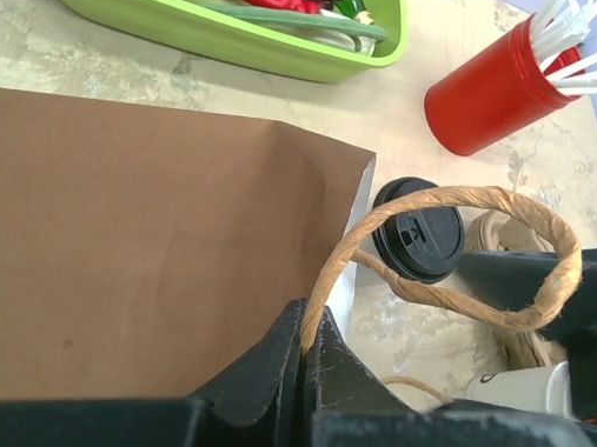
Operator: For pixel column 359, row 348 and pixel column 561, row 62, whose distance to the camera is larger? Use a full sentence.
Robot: Between pixel column 359, row 348 and pixel column 561, row 62, the one lying at greater depth is pixel column 561, row 62.
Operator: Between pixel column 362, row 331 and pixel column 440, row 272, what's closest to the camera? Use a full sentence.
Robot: Measured from the camera, the closer of pixel column 362, row 331 and pixel column 440, row 272 is pixel column 440, row 272.
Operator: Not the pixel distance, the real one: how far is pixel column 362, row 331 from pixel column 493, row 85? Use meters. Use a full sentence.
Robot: distance from pixel column 362, row 331 to pixel column 493, row 85 is roughly 0.30 metres
